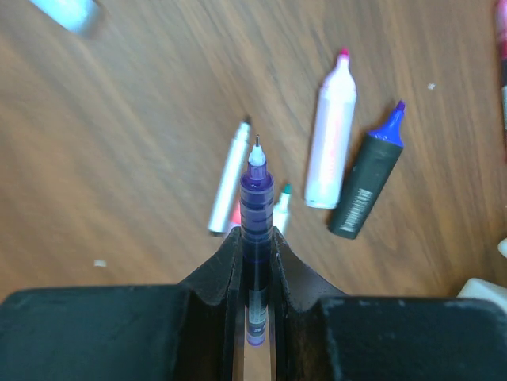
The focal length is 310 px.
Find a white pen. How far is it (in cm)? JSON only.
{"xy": [219, 220], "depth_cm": 22.3}
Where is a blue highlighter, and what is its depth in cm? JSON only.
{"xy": [381, 148], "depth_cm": 20.3}
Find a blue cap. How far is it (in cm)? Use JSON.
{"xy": [388, 132], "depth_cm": 20.2}
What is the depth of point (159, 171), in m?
0.217
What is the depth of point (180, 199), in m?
0.224
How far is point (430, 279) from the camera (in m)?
0.253
